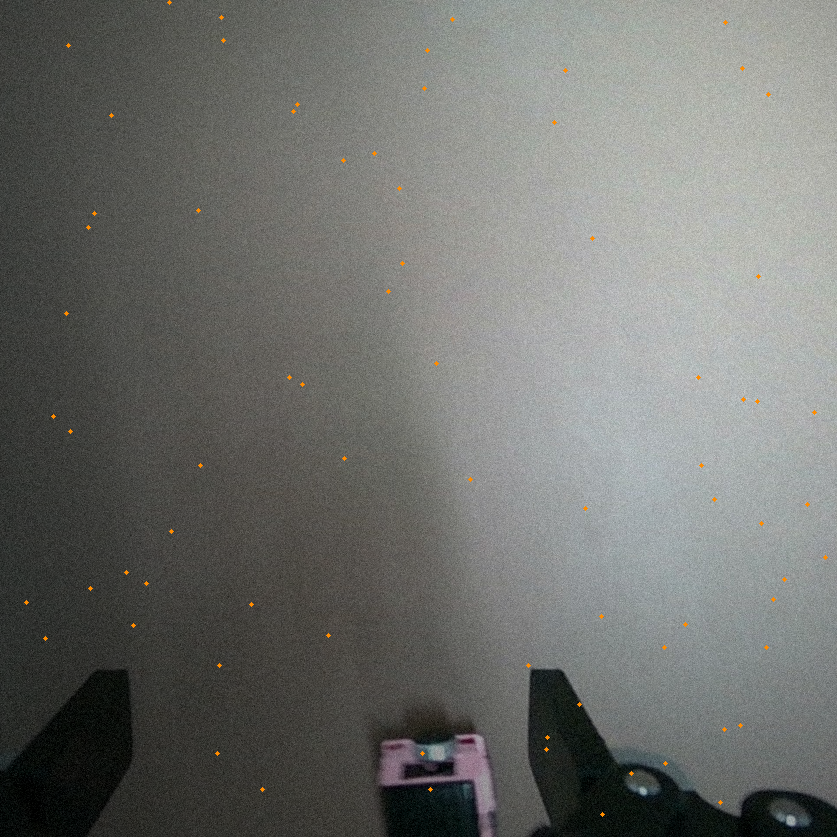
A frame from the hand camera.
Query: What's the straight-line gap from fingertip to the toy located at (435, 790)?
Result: Approx. 177 millimeters.
